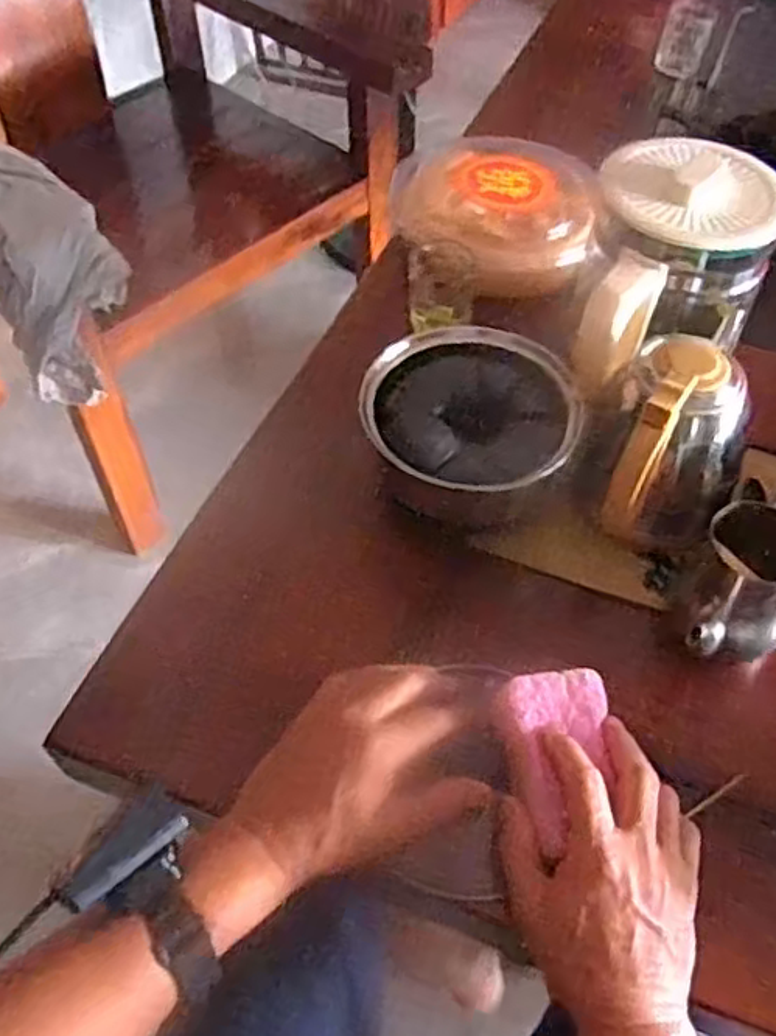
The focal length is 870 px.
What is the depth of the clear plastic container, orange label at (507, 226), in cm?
85.2
